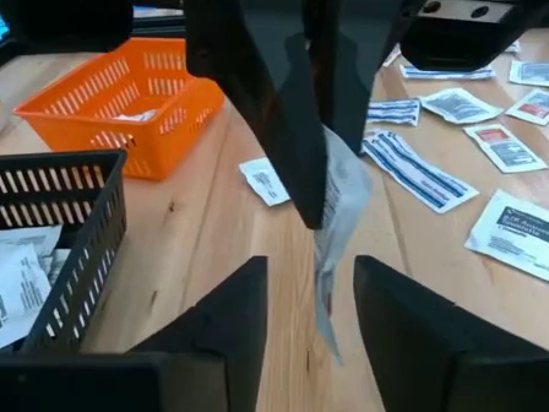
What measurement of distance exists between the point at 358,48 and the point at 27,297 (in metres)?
0.204

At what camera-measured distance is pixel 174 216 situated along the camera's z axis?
26.8 centimetres

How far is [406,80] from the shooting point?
40.1 cm

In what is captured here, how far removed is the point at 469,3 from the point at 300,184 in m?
0.096

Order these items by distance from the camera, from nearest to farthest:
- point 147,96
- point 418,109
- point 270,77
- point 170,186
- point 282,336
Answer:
point 270,77 → point 282,336 → point 170,186 → point 418,109 → point 147,96

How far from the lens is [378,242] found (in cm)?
23.7

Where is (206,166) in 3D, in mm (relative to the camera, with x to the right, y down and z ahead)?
(-53, -31, 310)

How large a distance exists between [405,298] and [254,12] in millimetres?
82

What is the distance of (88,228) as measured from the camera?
18.8 centimetres

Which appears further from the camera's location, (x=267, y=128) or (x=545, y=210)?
(x=545, y=210)

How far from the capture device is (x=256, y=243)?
0.243 metres

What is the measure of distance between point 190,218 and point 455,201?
0.571ft

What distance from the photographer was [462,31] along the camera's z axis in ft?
0.512

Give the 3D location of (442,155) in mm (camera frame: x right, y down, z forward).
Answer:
(128, -38, 299)

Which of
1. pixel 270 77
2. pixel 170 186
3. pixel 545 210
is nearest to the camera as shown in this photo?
pixel 270 77

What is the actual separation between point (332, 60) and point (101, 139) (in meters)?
0.215

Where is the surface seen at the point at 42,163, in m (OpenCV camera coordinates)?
(-0.137, -0.025, 0.234)

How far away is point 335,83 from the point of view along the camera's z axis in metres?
0.110

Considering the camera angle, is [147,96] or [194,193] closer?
[194,193]

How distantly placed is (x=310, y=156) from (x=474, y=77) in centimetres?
36.1

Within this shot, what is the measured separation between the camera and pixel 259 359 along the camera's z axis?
0.303ft

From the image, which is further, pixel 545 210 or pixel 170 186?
pixel 170 186

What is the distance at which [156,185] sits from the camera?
296mm
